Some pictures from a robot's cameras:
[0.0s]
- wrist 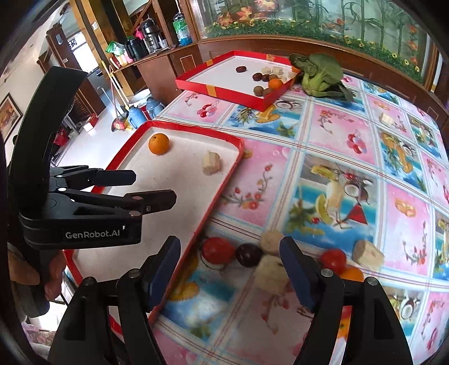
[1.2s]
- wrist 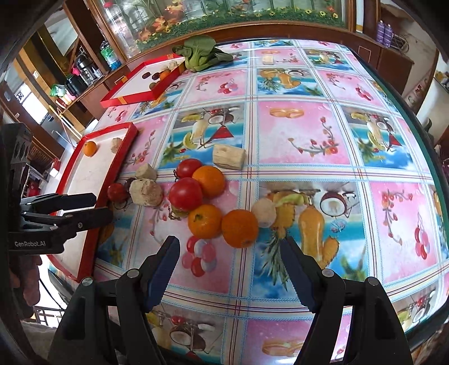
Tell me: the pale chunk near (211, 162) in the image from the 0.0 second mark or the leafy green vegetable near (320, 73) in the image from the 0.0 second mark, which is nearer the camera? The pale chunk.
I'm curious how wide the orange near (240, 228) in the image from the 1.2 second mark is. Approximately 3.3 centimetres.
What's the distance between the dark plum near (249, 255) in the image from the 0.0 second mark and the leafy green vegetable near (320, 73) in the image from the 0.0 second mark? Approximately 36.1 centimetres.
